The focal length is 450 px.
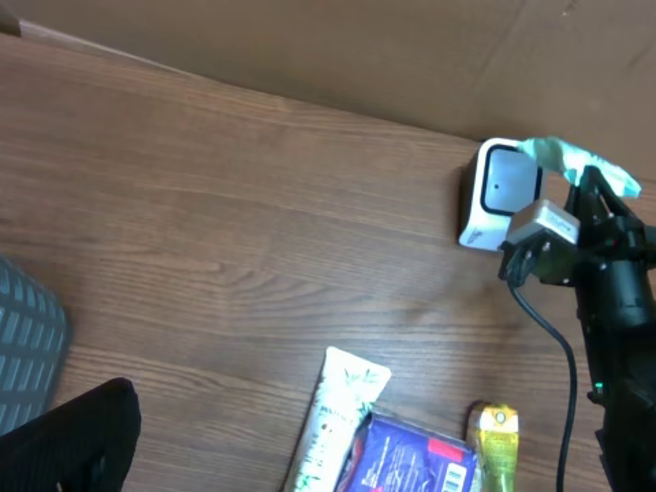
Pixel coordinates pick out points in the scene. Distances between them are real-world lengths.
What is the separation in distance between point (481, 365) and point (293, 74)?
1.497 feet

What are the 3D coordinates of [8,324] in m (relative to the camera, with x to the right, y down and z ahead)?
(-0.254, 0.063, 0.374)

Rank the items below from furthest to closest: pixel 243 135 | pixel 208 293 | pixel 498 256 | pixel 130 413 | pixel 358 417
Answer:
1. pixel 243 135
2. pixel 498 256
3. pixel 208 293
4. pixel 358 417
5. pixel 130 413

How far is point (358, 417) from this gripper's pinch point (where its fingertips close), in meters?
0.399

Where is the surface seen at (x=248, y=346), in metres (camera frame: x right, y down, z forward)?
(-0.090, 0.115, 0.517)

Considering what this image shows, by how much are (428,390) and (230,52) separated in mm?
507

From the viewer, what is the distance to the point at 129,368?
50.3 cm

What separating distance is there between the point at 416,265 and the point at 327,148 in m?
0.201

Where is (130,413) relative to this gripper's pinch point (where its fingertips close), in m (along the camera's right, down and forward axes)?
(-0.049, 0.002, 0.002)

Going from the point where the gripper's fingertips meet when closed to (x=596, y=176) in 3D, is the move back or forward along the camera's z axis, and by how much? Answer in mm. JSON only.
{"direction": "forward", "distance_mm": 294}

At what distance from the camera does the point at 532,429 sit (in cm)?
50.1

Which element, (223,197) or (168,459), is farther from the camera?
(223,197)

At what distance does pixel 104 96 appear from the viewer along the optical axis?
0.617 meters

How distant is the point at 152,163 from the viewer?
1.928 ft

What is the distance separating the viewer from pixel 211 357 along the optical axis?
511 mm

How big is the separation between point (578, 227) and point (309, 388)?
32.7cm

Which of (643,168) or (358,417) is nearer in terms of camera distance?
(358,417)

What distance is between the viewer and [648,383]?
283 millimetres

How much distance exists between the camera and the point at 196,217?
56.6cm

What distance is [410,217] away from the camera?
1.910ft

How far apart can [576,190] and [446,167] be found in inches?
9.11

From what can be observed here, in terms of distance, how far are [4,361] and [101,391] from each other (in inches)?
14.32

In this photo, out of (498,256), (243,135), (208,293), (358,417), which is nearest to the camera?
(358,417)

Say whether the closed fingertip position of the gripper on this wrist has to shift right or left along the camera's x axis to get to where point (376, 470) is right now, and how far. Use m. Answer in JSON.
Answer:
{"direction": "right", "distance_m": 0.041}

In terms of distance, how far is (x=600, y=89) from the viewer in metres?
0.499

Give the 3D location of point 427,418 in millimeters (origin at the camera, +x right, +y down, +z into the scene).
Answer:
(114, 198, 500)
